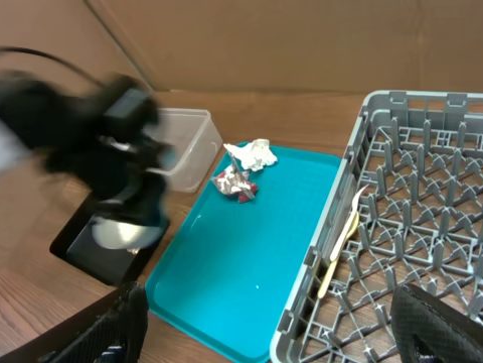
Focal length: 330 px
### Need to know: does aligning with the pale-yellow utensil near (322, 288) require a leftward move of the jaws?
no

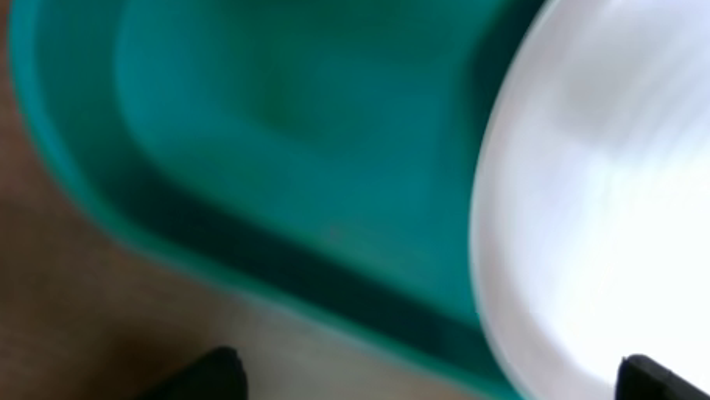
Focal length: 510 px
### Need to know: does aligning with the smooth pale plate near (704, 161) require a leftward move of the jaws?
no

